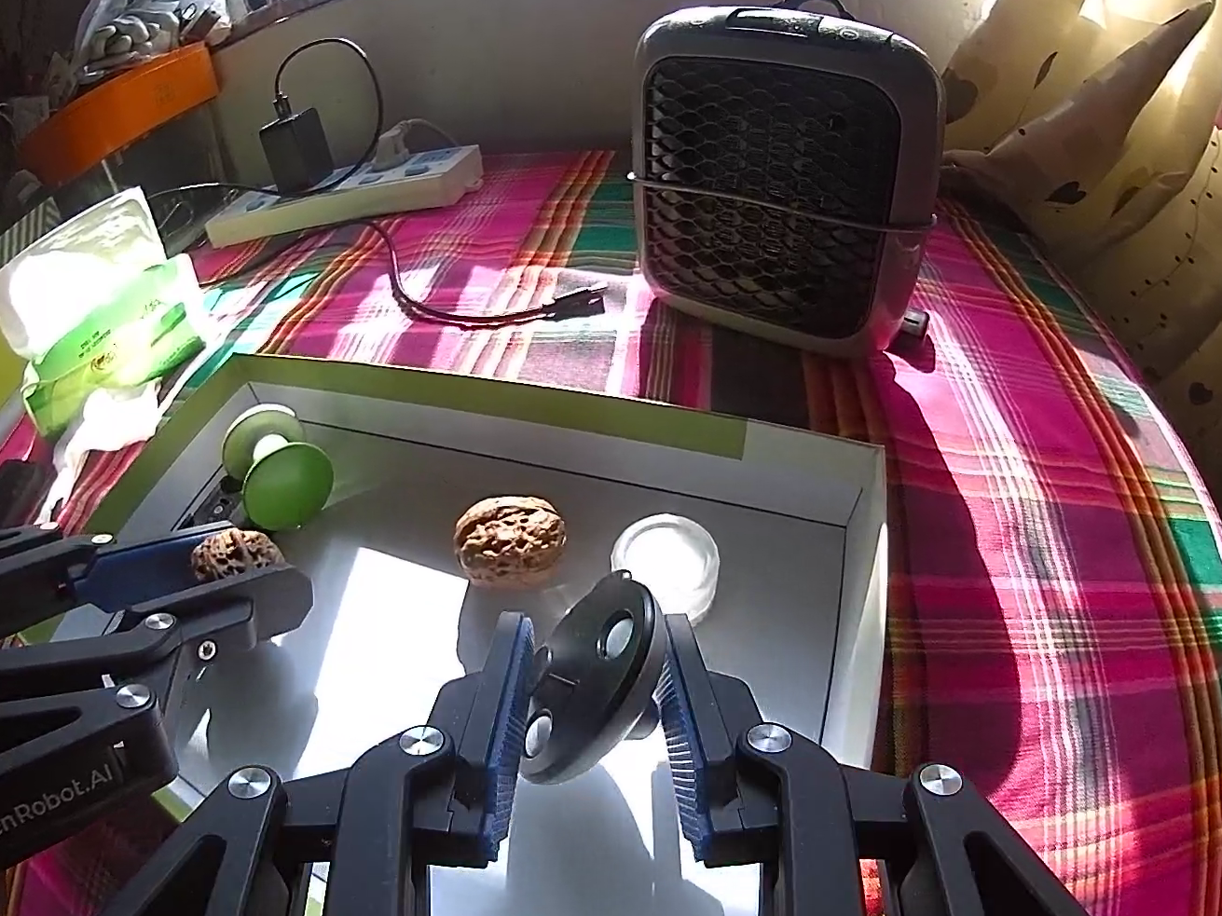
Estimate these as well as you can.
(1) How wide do my fingers need to spread to hold the walnut @ (x=510, y=540) (m)?
Solution: 0.029m
(2) How far away from the viewer does the small grey heater @ (x=785, y=132) sit (m)?
Solution: 0.155m
(3) Out of the black round disc-shaped gadget @ (x=598, y=666) and the walnut @ (x=510, y=540), which one is the farther away?
Solution: the walnut
